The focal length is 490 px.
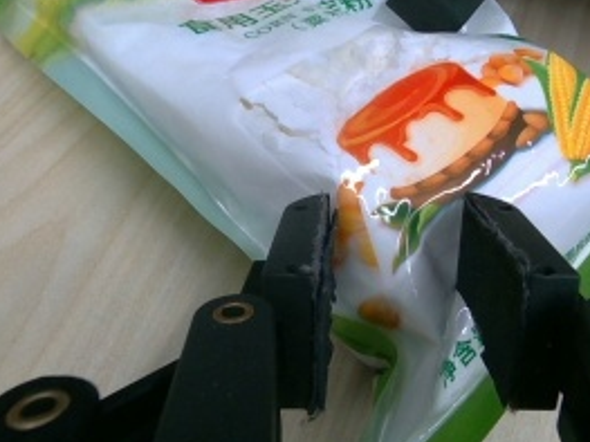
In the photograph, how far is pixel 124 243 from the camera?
5.71 inches

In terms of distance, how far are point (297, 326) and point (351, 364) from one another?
6.6 centimetres

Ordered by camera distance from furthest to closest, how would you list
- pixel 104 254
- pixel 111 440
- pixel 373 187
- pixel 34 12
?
pixel 34 12, pixel 104 254, pixel 373 187, pixel 111 440

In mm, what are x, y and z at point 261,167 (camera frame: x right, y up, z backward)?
(-7, 11, -103)

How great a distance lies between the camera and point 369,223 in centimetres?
9.1

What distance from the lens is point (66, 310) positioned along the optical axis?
0.449 ft

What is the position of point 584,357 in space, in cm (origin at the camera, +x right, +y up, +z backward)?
(3.8, -1.8, -6.0)

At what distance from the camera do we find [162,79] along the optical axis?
0.118 metres

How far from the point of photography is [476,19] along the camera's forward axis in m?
0.152

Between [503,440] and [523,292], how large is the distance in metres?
0.078

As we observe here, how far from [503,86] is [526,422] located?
3.50 inches

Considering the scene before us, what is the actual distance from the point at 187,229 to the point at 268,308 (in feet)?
0.278

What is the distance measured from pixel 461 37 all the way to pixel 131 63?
0.082 meters

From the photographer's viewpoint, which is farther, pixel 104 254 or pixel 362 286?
pixel 104 254

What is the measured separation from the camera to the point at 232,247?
145 mm

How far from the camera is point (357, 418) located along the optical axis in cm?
12.6

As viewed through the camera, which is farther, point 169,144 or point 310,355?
point 169,144

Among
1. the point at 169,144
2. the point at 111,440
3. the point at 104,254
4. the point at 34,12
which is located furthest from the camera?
the point at 34,12

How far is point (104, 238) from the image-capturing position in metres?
0.145

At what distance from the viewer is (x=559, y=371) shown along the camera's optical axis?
0.222 ft

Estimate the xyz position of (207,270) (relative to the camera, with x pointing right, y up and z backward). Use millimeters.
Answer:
(-24, -14, -142)

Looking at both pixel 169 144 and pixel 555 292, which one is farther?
pixel 169 144

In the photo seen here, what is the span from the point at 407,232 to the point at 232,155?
1.63 inches
